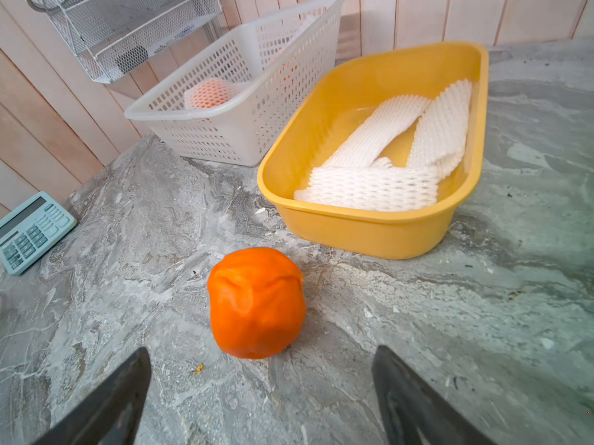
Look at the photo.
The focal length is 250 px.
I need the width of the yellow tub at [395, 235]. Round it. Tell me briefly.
The width of the yellow tub at [395, 235] is 0.17 m.

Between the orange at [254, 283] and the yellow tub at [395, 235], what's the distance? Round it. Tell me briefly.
The estimated distance from the yellow tub at [395, 235] to the orange at [254, 283] is 0.10 m.

